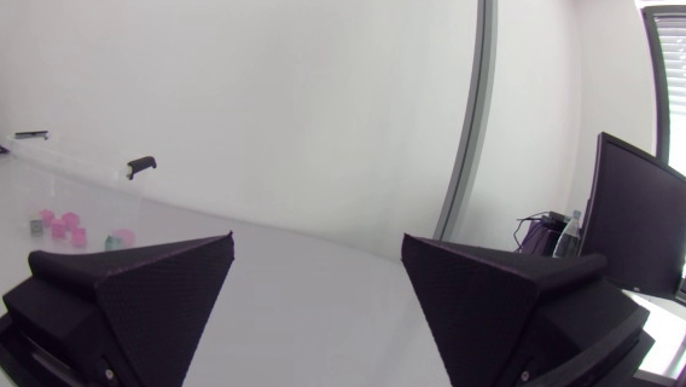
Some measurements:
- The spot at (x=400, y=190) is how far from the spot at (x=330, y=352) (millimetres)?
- 649 mm
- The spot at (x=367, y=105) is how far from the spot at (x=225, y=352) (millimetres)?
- 743 mm
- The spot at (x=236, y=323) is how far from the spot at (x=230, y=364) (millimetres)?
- 86 mm
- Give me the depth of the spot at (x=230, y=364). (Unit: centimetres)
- 26.0 cm
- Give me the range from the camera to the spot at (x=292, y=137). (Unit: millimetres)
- 764 mm
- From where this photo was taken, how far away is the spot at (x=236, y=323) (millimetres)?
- 341 mm
